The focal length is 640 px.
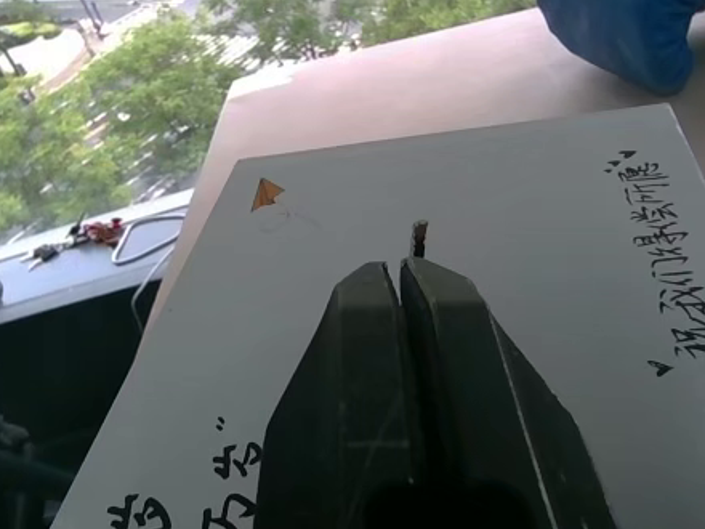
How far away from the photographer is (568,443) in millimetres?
64

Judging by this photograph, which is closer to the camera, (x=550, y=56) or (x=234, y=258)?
(x=234, y=258)

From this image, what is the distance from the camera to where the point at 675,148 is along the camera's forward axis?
15.5 cm

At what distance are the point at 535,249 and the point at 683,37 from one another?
34.4cm

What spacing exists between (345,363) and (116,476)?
6.7 centimetres

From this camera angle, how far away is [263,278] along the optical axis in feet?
0.494

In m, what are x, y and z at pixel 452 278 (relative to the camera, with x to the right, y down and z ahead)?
(0.014, 0.002, 0.088)

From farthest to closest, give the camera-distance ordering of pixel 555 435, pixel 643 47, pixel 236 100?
pixel 236 100
pixel 643 47
pixel 555 435

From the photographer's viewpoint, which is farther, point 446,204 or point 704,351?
point 446,204

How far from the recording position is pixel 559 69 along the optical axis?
520mm

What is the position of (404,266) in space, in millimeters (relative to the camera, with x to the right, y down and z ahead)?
(8, 0, 95)

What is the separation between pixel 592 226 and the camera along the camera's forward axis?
0.452 feet

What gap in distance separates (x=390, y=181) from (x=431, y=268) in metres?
0.079

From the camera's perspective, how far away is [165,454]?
0.377 feet

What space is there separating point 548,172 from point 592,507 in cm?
10.9

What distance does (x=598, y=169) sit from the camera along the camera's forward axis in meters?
0.153

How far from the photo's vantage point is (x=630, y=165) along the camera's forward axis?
0.152m

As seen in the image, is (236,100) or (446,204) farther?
(236,100)

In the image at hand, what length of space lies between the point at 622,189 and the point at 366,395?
0.346 feet

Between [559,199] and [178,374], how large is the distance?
94 mm

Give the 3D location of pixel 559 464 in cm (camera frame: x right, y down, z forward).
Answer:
(2.0, 1.9, 6.2)

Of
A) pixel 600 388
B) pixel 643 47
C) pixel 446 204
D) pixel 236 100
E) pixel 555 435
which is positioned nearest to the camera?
pixel 555 435

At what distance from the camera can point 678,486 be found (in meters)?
0.094
